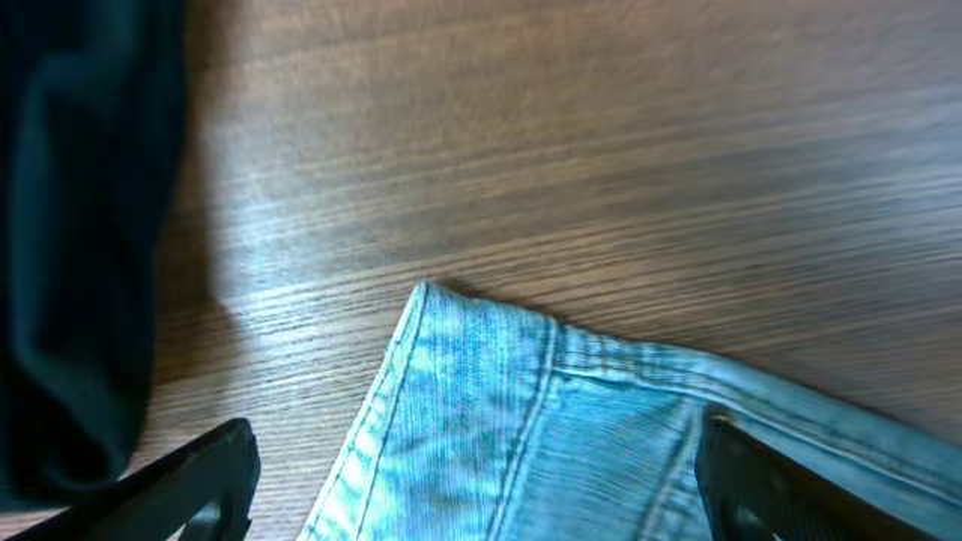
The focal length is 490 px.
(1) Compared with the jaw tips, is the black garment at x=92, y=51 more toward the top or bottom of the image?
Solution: top
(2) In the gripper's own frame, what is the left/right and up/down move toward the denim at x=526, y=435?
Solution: right: 1.5 cm / down: 3.8 cm
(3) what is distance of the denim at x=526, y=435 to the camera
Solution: 14.9 cm
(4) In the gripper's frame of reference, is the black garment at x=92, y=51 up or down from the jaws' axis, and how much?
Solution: up: 6.9 cm
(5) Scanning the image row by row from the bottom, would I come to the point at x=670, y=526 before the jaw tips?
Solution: yes
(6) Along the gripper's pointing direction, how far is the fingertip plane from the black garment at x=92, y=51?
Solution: 5.8 cm
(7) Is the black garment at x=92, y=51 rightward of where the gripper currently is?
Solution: no
